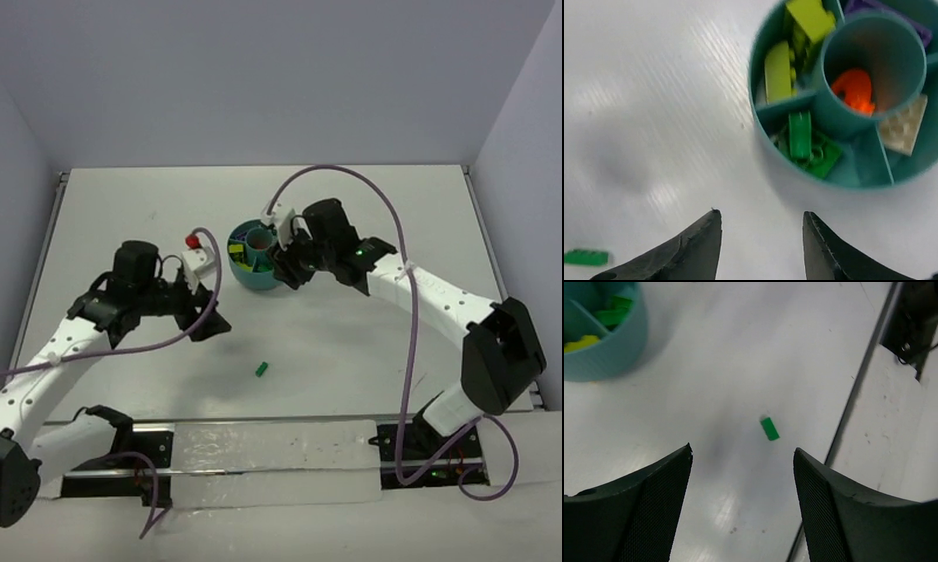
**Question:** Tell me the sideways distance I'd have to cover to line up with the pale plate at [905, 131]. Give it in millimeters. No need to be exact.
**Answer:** 110 mm to the right

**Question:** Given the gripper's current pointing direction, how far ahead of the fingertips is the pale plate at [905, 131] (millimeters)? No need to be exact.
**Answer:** 111 mm

